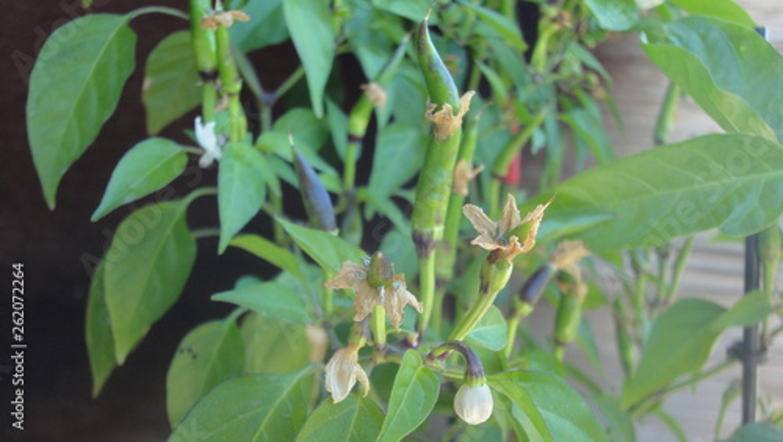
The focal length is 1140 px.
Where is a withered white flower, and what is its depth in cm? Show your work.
Pixel: (375, 293)
Edge pixels: (335, 276), (420, 312)
Span in pixels = √((420 − 335)² + (312 − 276)²) = 92 px
Physical span ≈ 1.9 cm
Distance = focal length × physical span ÷ span in pixels = 1140 × 1.9 ÷ 92 = 23.5 cm
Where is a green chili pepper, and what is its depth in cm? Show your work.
Pixel: (434, 165)
Edge pixels: (422, 331), (428, 14)
Span in pixels = √((428 − 422)² + (331 − 14)²) = 317 px
Physical span ≈ 7.3 cm
Distance = focal length × physical span ÷ span in pixels = 1140 × 7.3 ÷ 317 = 26.3 cm
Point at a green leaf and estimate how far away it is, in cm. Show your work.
Pixel: (75, 91)
Edge pixels: (44, 196), (107, 14)
Span in pixels = √((107 − 44)² + (196 − 14)²) = 193 px
Physical span ≈ 5.5 cm
Distance = focal length × physical span ÷ span in pixels = 1140 × 5.5 ÷ 193 = 32.5 cm
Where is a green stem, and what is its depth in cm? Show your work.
Pixel: (426, 290)
Edge pixels: (422, 336), (429, 254)
Span in pixels = √((429 − 422)² + (336 − 254)²) = 82 px
Physical span ≈ 2.0 cm
Distance = focal length × physical span ÷ span in pixels = 1140 × 2.0 ÷ 82 = 27.8 cm
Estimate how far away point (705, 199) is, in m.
0.299
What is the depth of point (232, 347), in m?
0.353
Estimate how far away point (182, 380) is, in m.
0.347
